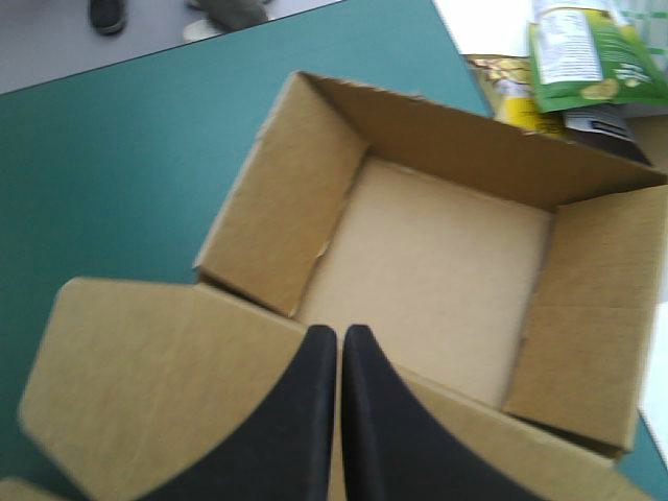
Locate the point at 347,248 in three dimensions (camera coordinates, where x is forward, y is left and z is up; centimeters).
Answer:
(45.8, -1.3, -2.0)

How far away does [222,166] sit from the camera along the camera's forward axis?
0.508 m

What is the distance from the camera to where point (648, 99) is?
1.459 feet

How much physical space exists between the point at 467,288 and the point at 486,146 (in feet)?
0.396

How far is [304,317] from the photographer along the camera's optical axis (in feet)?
1.442

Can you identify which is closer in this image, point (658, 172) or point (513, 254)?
point (658, 172)

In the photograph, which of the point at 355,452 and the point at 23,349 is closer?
the point at 355,452

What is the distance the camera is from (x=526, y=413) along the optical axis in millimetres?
368

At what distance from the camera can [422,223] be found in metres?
0.460

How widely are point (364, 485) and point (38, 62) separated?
901mm

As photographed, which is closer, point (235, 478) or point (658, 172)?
point (235, 478)

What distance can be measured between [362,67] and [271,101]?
0.100 metres

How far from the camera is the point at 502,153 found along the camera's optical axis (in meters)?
0.394

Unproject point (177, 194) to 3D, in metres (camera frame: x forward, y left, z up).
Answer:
(0.501, 0.150, 0.030)

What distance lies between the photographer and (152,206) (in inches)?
19.65

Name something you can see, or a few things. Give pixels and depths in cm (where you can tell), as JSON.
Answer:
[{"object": "lid", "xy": [156, 386]}, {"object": "tray", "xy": [429, 271], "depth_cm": 44.3}]

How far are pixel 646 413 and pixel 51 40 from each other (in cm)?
89.8

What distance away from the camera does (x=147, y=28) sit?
783 millimetres
